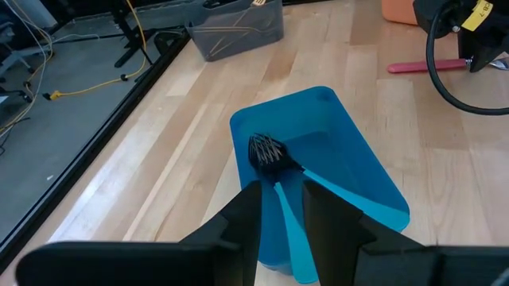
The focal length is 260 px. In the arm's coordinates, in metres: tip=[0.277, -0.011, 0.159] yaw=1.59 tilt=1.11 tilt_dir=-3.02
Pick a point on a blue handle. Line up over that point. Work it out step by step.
Blue handle: pixel (301, 257)
Where the gripper would land: (301, 271)
Error right in the image ≈ 0.001 m
Error up in the image ≈ 0.009 m
Image right, in the arm's axes = (cos(yaw), sin(yaw)) = (cos(1.59), sin(1.59)) = (-0.019, 1.000)
Image up, in the arm's axes = (-sin(yaw), cos(yaw)) = (-1.000, -0.019)
Move = error right × image right + error up × image up = 0.001 × (-0.019, 1.000) + 0.009 × (-1.000, -0.019) = (-0.009, 0.001) m
Goal = tip + move = (0.277, -0.011) + (-0.009, 0.001) = (0.268, -0.010) m
Distance to move = √((-0.009)² + 0.001²) = 0.009 m
Lined up before moving (within 0.02 m)? 0.009 < 0.02, so yes
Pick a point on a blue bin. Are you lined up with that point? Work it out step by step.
Blue bin: pixel (305, 118)
Where the gripper would land: (301, 271)
Error right in the image ≈ 0.026 m
Error up in the image ≈ 0.192 m
Image right, in the arm's axes = (cos(yaw), sin(yaw)) = (cos(1.59), sin(1.59)) = (-0.019, 1.000)
Image up, in the arm's axes = (-sin(yaw), cos(yaw)) = (-1.000, -0.019)
Move = error right × image right + error up × image up = 0.026 × (-0.019, 1.000) + 0.192 × (-1.000, -0.019) = (-0.192, 0.022) m
Goal = tip + move = (0.277, -0.011) + (-0.192, 0.022) = (0.085, 0.011) m
Distance to move = √((-0.192)² + 0.022²) = 0.193 m
Lined up (within 0.02 m)? 0.193 ≥ 0.02, so no
